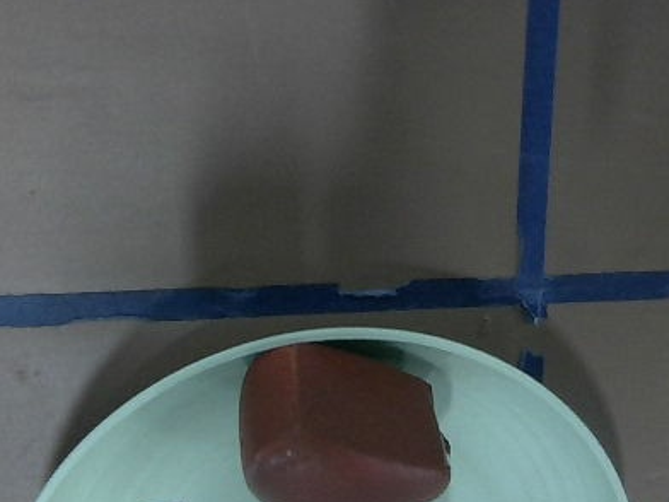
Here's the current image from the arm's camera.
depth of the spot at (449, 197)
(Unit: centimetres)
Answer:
24.1cm.
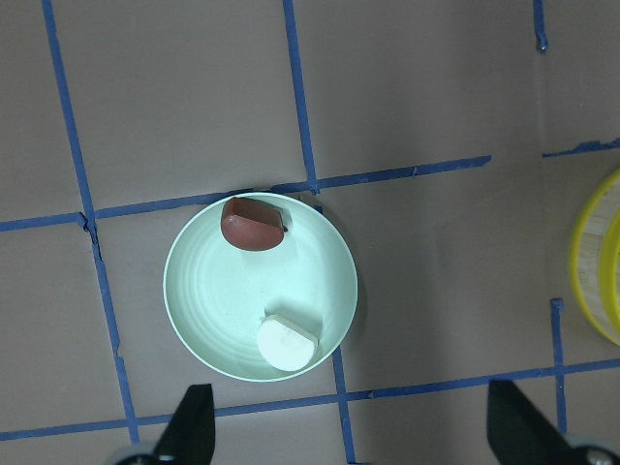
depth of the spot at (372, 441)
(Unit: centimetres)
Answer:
51.0cm.
